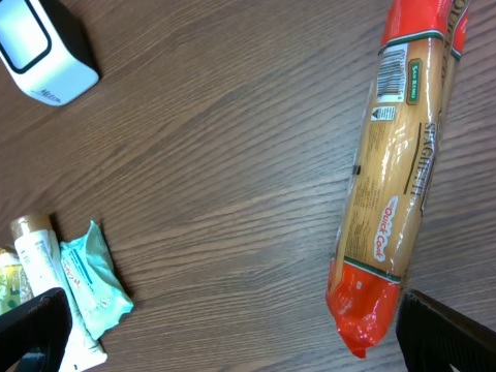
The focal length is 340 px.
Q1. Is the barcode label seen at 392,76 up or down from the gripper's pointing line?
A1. You'd move up.

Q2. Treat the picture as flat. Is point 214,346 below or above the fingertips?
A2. In the picture, point 214,346 is below the fingertips.

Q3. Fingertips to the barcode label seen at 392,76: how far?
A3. The barcode label seen at 392,76 is 9.5 inches away.

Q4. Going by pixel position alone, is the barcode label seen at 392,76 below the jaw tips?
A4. No.

